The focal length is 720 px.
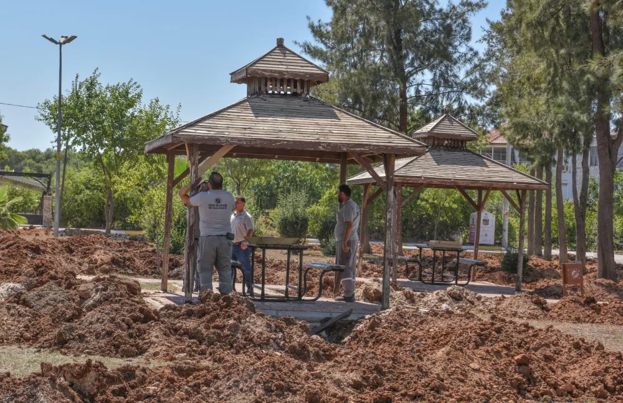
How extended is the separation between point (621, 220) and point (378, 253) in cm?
1748

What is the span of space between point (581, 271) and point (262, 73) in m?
7.29

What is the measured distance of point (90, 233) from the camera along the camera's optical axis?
31219mm

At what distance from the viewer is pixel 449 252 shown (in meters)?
25.7

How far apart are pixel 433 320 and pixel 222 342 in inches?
128

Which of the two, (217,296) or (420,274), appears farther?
(420,274)

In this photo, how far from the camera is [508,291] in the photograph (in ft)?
55.6

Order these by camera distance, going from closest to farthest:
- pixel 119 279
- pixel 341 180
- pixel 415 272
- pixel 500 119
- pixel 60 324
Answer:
pixel 60 324, pixel 119 279, pixel 341 180, pixel 415 272, pixel 500 119

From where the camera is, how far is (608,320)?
40.1ft

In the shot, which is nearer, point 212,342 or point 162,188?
point 212,342

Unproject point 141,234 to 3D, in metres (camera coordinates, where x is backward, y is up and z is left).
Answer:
(-31.44, -1.43, 7.46)

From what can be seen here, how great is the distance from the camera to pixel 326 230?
26.7 m

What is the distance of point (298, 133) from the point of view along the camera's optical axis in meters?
11.5

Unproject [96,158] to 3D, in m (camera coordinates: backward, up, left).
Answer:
(-32.81, 1.95, 9.80)

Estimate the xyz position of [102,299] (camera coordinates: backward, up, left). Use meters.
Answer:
(-9.45, -1.28, 2.75)

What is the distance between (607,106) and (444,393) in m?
10.9

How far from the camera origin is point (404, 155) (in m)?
12.4

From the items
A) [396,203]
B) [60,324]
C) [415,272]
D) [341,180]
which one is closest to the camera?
[60,324]

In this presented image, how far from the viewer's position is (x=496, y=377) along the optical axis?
7.48 m

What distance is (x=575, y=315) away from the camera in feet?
40.5

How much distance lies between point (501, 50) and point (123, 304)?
65.3 ft

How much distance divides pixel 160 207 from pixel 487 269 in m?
9.70

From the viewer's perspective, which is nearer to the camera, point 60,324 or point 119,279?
point 60,324
